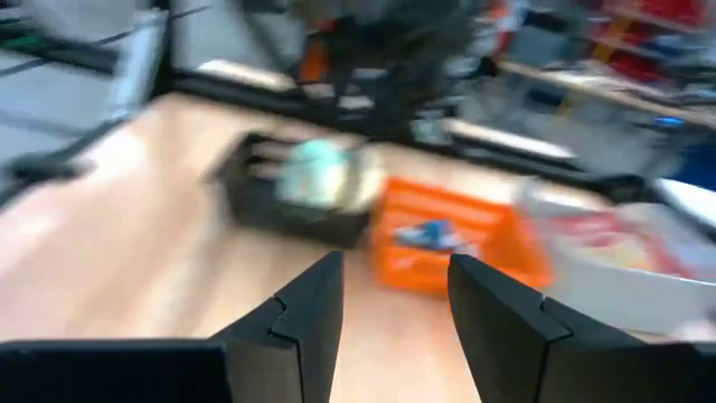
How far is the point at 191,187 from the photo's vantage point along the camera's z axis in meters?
0.37

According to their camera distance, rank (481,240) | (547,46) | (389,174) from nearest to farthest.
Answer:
(481,240), (389,174), (547,46)

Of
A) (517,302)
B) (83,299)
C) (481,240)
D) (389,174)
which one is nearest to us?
(517,302)

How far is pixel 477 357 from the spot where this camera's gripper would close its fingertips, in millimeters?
35

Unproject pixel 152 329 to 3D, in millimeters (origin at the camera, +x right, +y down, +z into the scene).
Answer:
(-139, 85, 240)

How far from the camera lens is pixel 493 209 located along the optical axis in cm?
38.7

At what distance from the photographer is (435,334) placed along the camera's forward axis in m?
0.30

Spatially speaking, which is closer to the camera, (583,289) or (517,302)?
(517,302)

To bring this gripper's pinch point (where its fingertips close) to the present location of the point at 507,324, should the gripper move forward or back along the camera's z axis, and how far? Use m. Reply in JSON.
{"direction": "back", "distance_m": 0.039}

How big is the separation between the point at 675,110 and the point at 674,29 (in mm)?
2387

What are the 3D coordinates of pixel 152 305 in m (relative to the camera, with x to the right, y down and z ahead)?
(-0.148, 0.072, 0.255)

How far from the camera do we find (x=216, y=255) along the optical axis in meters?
0.30

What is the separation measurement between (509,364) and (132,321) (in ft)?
0.84

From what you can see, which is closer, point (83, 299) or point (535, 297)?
point (535, 297)

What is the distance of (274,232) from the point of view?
34.1 centimetres

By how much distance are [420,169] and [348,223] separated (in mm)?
234

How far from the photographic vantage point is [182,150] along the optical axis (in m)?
0.42

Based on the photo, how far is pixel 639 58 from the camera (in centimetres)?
354.4

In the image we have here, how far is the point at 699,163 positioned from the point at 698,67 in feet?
2.18

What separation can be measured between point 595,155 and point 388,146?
3128mm

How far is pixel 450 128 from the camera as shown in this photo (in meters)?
0.66

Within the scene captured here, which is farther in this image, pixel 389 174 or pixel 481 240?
pixel 389 174

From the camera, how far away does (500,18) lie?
1.88m

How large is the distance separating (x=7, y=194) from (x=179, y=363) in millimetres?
389

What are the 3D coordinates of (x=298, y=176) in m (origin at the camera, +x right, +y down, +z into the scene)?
(-0.058, -0.025, 0.342)

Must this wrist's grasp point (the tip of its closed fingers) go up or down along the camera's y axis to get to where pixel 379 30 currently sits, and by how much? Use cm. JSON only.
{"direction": "up", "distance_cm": 15.7}

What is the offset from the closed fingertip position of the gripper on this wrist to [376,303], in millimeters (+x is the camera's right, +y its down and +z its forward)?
(4, 67, 197)
